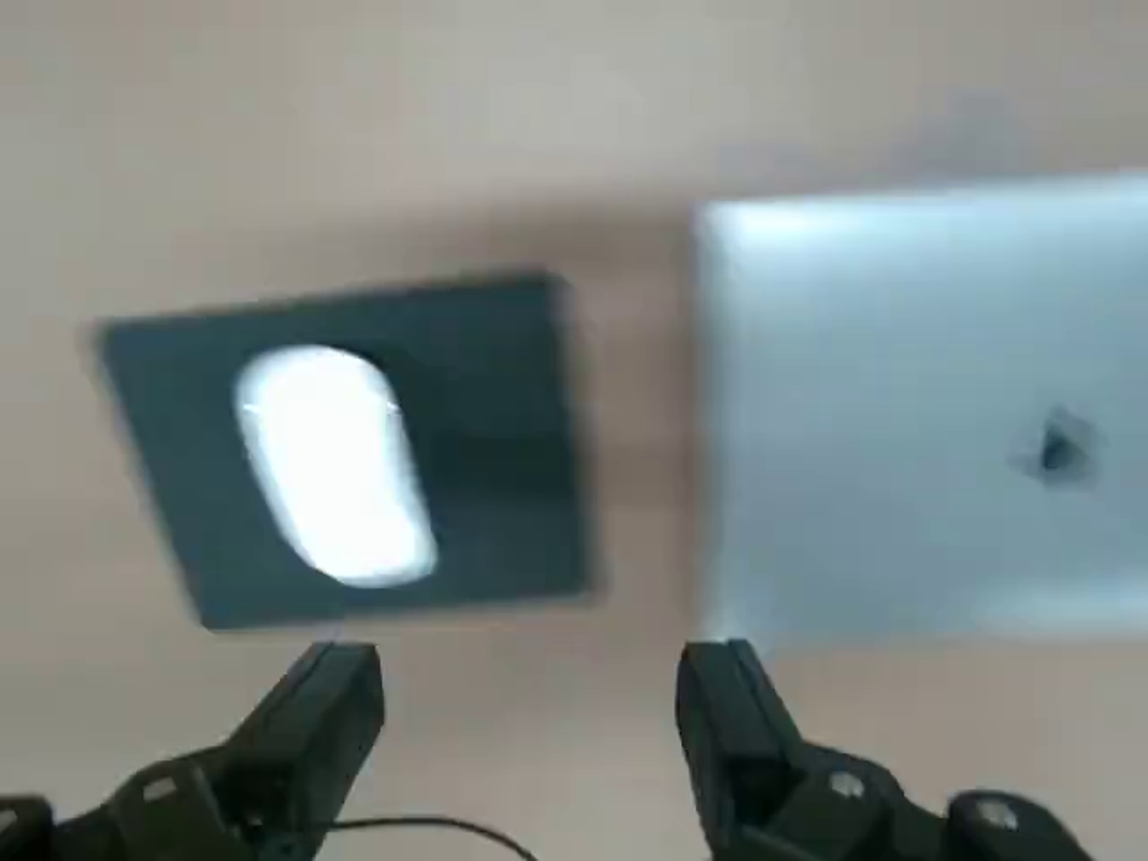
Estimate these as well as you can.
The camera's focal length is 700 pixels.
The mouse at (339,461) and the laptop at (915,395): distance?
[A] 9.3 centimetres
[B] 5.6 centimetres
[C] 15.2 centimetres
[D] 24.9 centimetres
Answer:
[D] 24.9 centimetres
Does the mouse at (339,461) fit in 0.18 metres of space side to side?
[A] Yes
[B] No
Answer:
[A] Yes
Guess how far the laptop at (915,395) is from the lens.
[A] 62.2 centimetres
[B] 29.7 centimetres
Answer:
[B] 29.7 centimetres
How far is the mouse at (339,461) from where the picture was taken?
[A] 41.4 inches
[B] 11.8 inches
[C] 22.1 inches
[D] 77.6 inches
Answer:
[B] 11.8 inches
